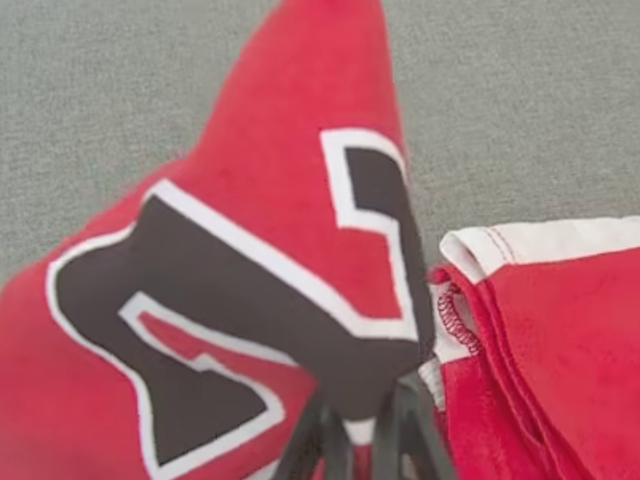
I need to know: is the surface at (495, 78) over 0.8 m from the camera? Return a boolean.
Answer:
False
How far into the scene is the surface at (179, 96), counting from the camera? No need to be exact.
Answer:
Depth: 0.36 m.
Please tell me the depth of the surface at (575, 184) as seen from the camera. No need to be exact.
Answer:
Roughly 0.34 m from the viewpoint.
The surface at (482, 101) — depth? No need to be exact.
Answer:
Close to 0.36 m.
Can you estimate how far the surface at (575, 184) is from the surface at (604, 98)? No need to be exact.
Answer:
Estimated: 0.06 m.
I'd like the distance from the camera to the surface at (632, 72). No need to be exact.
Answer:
Roughly 0.39 m from the viewpoint.
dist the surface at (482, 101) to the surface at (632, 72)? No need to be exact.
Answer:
Roughly 0.09 m.
